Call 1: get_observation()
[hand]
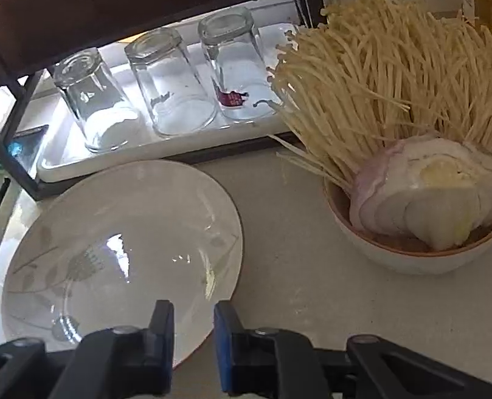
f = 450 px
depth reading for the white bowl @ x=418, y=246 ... 22.0 centimetres
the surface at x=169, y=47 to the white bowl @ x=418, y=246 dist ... 25.3 centimetres
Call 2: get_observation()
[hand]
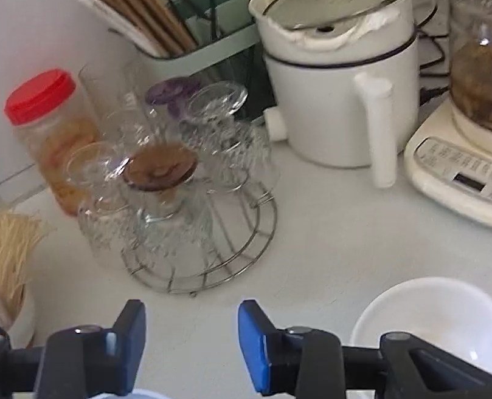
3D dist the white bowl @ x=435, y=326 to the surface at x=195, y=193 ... 22.3 centimetres
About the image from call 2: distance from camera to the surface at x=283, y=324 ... 37.1 centimetres
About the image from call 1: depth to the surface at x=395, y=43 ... 23.0 centimetres
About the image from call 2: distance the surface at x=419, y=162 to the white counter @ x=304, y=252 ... 14.5 centimetres
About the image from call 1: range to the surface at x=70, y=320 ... 30.4 centimetres
